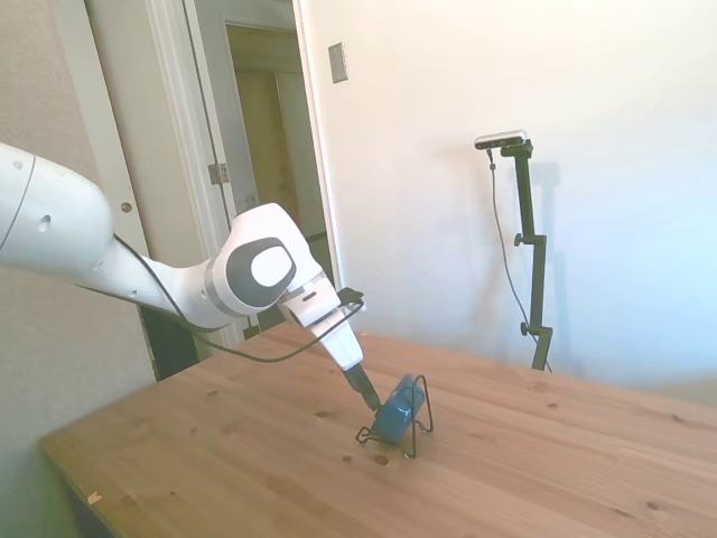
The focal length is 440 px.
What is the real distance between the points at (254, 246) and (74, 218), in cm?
20.8
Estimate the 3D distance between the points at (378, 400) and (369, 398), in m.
0.016
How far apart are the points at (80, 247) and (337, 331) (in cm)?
31.6
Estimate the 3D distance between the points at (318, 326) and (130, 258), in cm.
25.6
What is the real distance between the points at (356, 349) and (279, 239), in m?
0.188
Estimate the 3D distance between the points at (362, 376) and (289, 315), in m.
0.141
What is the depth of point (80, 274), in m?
0.450
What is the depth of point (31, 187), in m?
0.395
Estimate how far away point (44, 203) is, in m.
0.393
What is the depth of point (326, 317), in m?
0.609
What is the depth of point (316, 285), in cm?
64.5
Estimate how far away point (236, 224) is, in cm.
61.8
